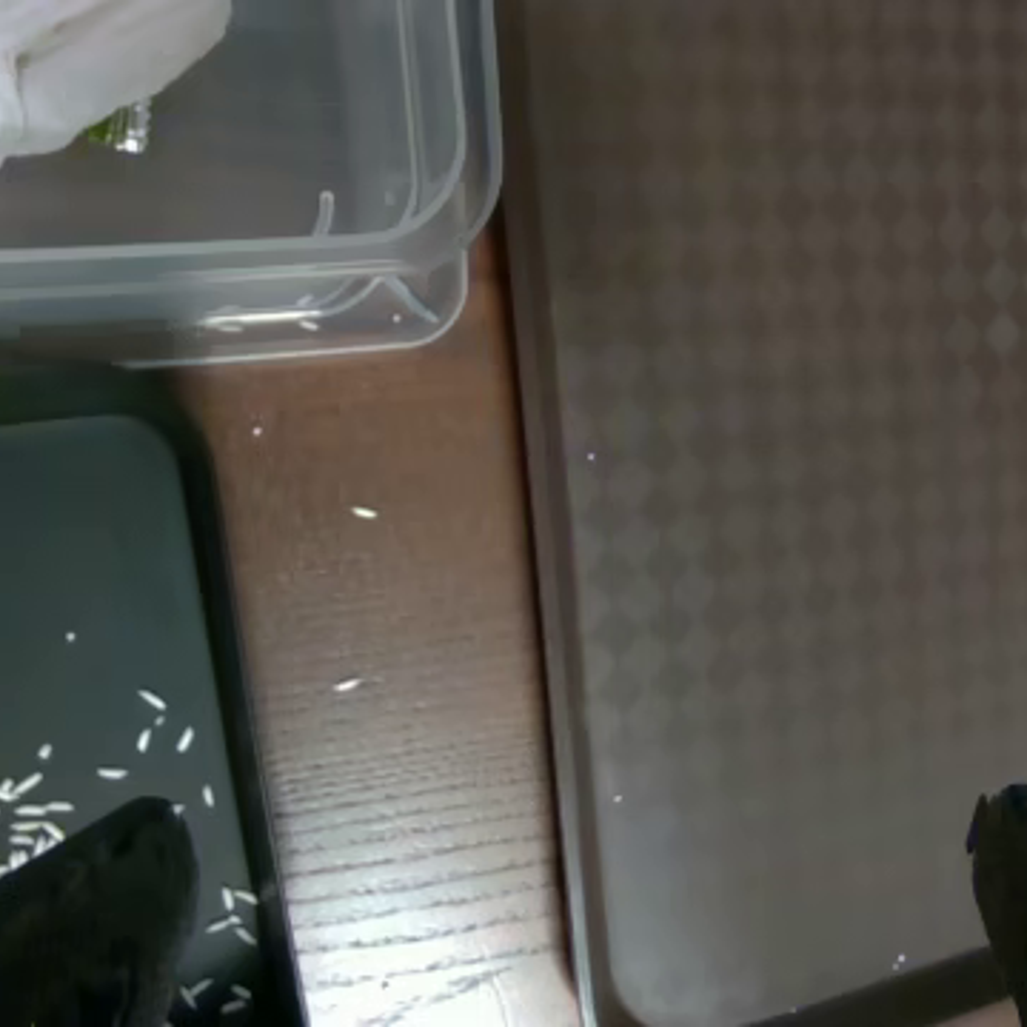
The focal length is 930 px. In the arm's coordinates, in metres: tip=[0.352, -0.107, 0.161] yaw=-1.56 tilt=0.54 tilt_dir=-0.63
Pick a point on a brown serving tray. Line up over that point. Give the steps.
Brown serving tray: at (914, 594)
Going straight down, the gripper lands at: (362, 616)
Error right in the picture ~ 0.182 m
Error up in the picture ~ 0.001 m
Picture right, in the arm's axes = (cos(yaw), sin(yaw)) = (cos(-1.56), sin(-1.56)) = (0.011, -1.000)
Picture up, in the arm's axes = (-sin(yaw), cos(yaw)) = (1.000, 0.011)
Move = error right * picture right + error up * picture up = 0.182 * (0.011, -1.000) + 0.001 * (1.000, 0.011) = (0.003, -0.182) m
Target = tip + move = (0.352, -0.107) + (0.003, -0.182) = (0.355, -0.289) m
Distance to move = sqrt(0.003**2 + (-0.182)**2) = 0.182 m
Lined up already (within 0.02 m)? 0.182 >= 0.02, so no
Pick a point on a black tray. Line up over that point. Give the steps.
Black tray: at (75, 600)
Going straight down, the gripper lands at: (362, 616)
Error right in the picture ~ -0.070 m
Error up in the picture ~ 0.007 m
Picture right, in the arm's axes = (cos(yaw), sin(yaw)) = (cos(-1.56), sin(-1.56)) = (0.011, -1.000)
Picture up, in the arm's axes = (-sin(yaw), cos(yaw)) = (1.000, 0.011)
Move = error right * picture right + error up * picture up = -0.070 * (0.011, -1.000) + 0.007 * (1.000, 0.011) = (0.006, 0.070) m
Target = tip + move = (0.352, -0.107) + (0.006, 0.070) = (0.358, -0.037) m
Distance to move = sqrt(0.006**2 + 0.070**2) = 0.070 m
Lined up already (within 0.02 m)? 0.070 >= 0.02, so no
